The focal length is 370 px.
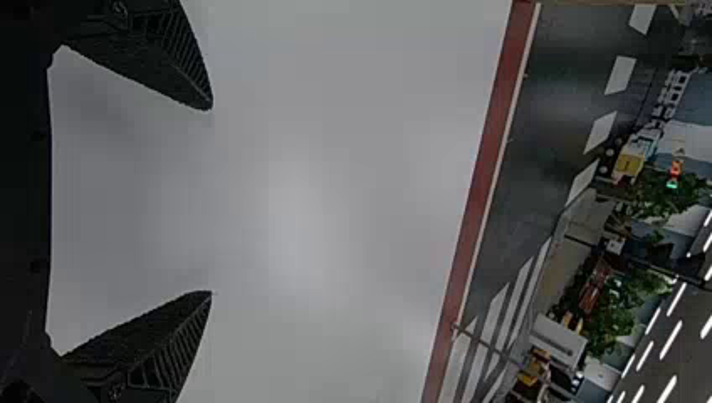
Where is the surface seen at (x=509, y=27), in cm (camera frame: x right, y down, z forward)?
(96.9, -108.8, 227.9)

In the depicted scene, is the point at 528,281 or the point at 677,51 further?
the point at 677,51

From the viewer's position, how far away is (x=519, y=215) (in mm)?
4112

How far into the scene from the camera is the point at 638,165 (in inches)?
276.32

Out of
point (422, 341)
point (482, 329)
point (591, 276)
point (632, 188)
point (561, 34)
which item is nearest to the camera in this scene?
point (422, 341)

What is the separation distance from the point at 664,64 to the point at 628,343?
7.763 meters

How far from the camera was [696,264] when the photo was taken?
5.036 metres

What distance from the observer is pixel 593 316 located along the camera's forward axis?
8.803 m

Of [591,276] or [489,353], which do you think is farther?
[591,276]

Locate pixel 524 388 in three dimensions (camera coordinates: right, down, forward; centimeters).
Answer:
(359.8, 403.6, 769.7)

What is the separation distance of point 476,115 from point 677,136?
1487.5 centimetres

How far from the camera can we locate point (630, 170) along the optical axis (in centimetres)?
711.0

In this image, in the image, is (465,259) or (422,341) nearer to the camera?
(422,341)

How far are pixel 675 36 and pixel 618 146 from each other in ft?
14.884

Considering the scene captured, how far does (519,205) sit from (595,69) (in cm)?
212.1

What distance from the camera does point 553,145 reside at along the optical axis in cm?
416.5

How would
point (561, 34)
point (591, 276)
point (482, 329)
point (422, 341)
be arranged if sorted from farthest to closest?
1. point (591, 276)
2. point (482, 329)
3. point (561, 34)
4. point (422, 341)

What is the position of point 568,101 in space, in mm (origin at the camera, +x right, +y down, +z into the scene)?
(2377, -1103, 4044)

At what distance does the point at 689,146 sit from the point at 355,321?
49.338 feet

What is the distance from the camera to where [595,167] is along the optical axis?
727.2 centimetres

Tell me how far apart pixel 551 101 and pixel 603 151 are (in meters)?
4.964

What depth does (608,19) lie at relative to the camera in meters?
4.138

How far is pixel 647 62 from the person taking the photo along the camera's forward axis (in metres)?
7.516
